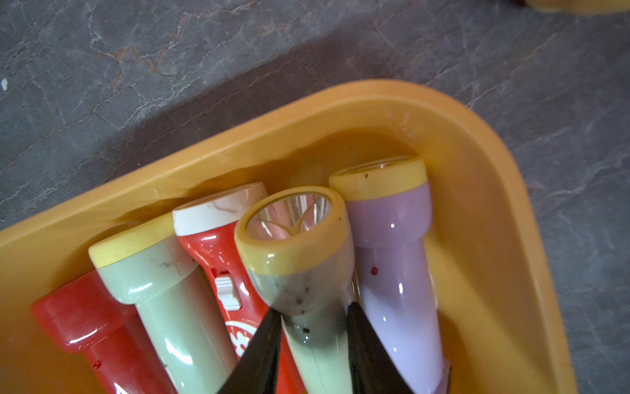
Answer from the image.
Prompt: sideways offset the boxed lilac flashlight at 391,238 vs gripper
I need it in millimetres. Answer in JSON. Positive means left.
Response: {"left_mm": -34}

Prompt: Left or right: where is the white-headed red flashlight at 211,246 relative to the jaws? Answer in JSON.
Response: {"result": "left"}

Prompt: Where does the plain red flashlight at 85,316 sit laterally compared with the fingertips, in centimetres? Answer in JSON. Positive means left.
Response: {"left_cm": 11.7}

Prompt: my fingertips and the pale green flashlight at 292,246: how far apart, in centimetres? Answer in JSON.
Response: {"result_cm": 4.2}

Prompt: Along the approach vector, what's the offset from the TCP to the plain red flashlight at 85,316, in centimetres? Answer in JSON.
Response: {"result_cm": 1.2}

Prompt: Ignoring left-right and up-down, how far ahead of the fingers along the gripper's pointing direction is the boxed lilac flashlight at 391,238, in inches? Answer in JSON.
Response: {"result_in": 0.6}

